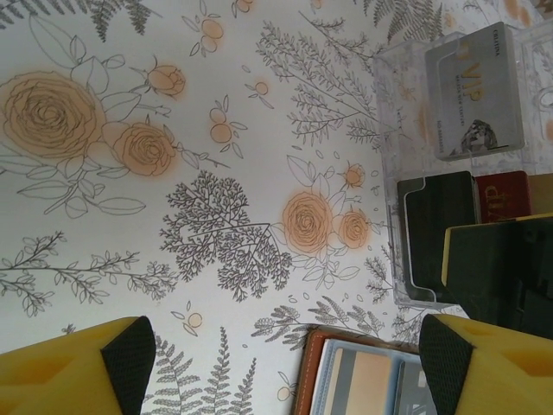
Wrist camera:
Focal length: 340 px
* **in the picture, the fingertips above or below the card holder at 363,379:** above
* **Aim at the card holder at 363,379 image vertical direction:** down
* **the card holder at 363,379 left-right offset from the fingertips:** right 0.053 meters
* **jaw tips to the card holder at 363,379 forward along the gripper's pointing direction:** 0.079 meters
